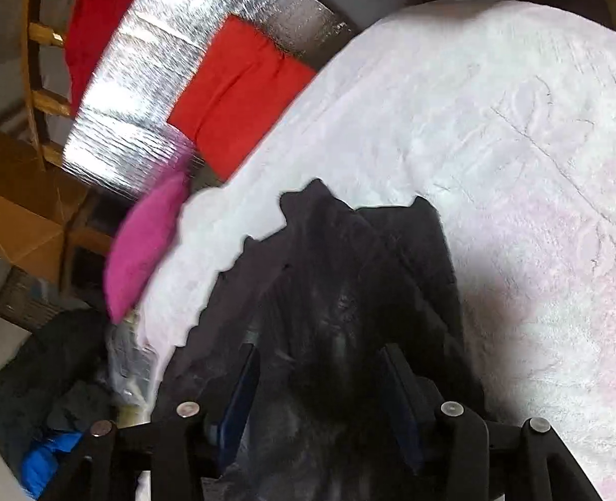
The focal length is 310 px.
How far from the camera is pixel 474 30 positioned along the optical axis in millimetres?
254

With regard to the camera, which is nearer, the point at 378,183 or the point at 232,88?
the point at 378,183

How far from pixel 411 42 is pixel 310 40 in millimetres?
555

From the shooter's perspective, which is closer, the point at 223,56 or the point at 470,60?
the point at 470,60

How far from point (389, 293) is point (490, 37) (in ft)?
1.003

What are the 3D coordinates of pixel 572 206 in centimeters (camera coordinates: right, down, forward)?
(15.7, -2.9, 13.2)

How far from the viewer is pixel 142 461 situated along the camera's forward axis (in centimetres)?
5.9

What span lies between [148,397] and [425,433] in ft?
2.989

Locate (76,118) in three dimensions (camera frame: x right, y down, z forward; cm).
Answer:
(-79.5, -46.6, 76.9)

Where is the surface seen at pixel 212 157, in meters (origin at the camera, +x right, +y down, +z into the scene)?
(-0.269, -0.263, 0.814)

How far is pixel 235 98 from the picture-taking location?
733 millimetres

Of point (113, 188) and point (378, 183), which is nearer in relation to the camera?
point (378, 183)

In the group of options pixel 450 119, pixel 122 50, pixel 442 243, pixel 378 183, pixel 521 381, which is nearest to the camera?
pixel 521 381

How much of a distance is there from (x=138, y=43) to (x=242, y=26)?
329 millimetres

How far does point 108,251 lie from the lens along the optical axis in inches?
37.91

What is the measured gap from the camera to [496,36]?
22.3 centimetres

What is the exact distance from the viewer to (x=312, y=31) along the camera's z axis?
0.750 metres

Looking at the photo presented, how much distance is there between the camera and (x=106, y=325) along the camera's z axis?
2.668 feet

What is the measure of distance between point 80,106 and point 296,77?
2.430 feet

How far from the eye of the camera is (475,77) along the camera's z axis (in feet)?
0.751

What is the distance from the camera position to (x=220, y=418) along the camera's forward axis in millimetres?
70

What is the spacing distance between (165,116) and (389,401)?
41.49 inches

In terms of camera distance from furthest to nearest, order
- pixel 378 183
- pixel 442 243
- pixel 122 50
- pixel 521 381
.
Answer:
pixel 122 50
pixel 378 183
pixel 442 243
pixel 521 381
